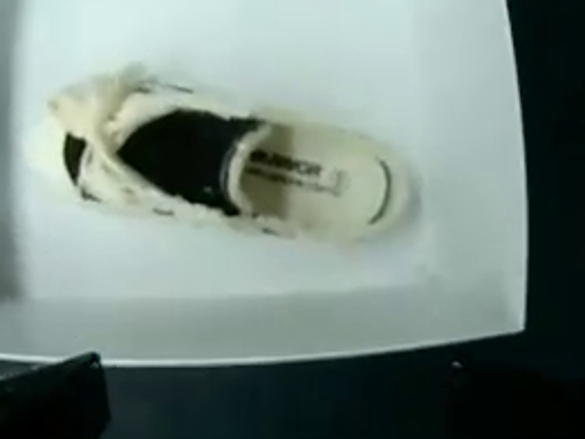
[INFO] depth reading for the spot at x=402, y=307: 28.3 cm
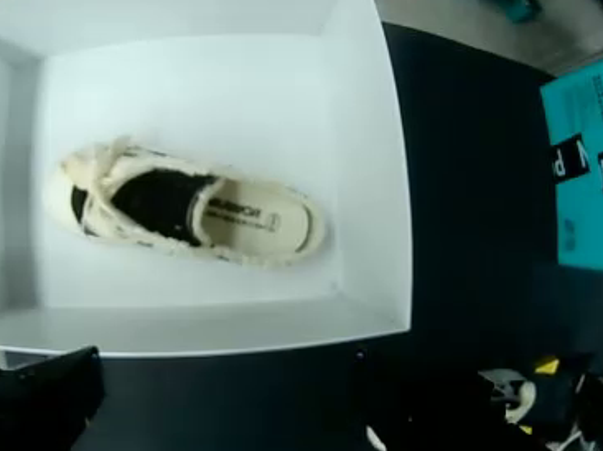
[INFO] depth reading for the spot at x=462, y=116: 40.6 cm
